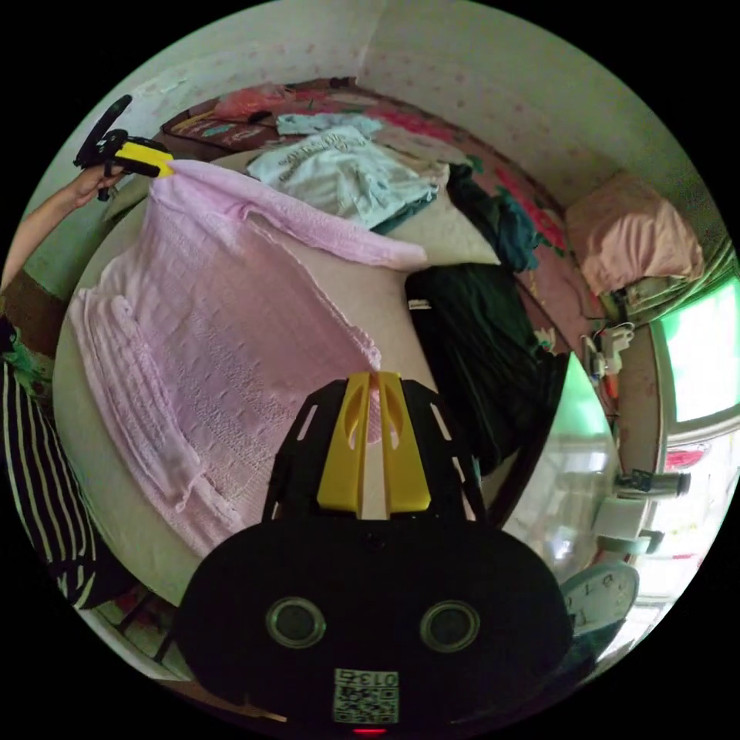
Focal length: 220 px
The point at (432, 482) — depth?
The depth is 2.5in.
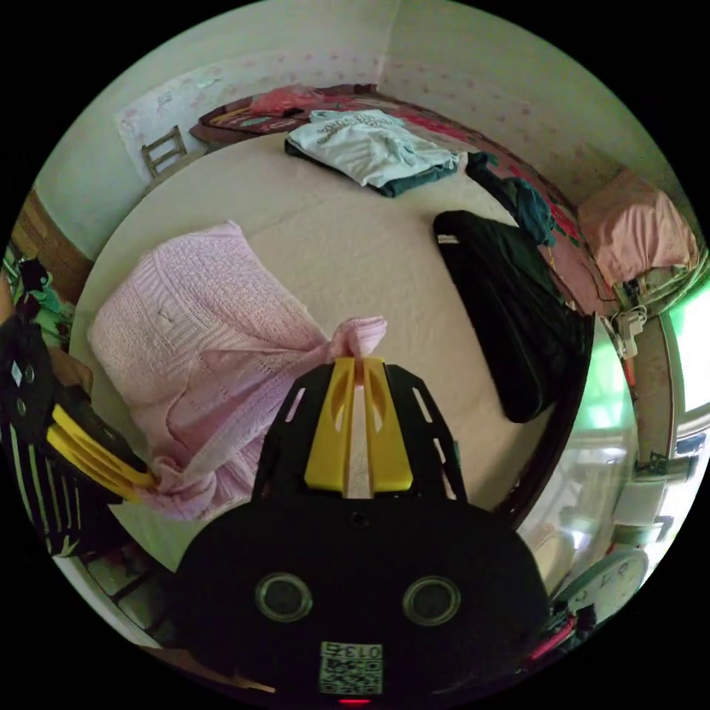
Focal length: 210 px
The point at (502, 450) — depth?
The depth is 7.0in.
